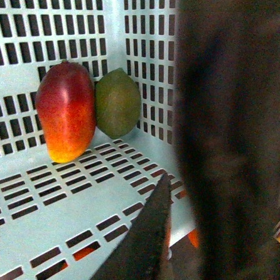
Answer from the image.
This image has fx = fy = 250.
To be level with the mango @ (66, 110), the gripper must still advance 16.5 cm.
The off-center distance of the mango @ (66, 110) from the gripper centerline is 11.0 cm left.
